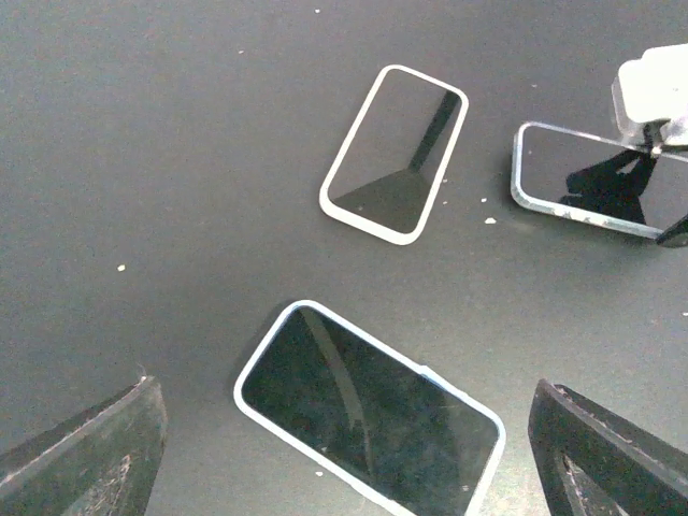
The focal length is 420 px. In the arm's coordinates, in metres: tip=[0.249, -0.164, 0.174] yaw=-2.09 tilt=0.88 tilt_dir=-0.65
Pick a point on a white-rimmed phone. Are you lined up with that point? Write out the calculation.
White-rimmed phone: at (369, 413)
Going straight down, the gripper lands at: (306, 432)
Error right in the image ≈ 0.035 m
Error up in the image ≈ 0.011 m
Image right, in the arm's axes = (cos(yaw), sin(yaw)) = (cos(-2.09), sin(-2.09)) = (-0.496, -0.868)
Image up, in the arm's axes = (-sin(yaw), cos(yaw)) = (0.868, -0.496)
Move = error right * image right + error up * image up = 0.035 * (-0.496, -0.868) + 0.011 * (0.868, -0.496) = (-0.008, -0.036) m
New position = tip + move = (0.249, -0.164) + (-0.008, -0.036) = (0.241, -0.200) m
Length of the move = sqrt((-0.008)^2 + (-0.036)^2) = 0.037 m
Lined up (within 0.02 m)? 0.037 >= 0.02, so no
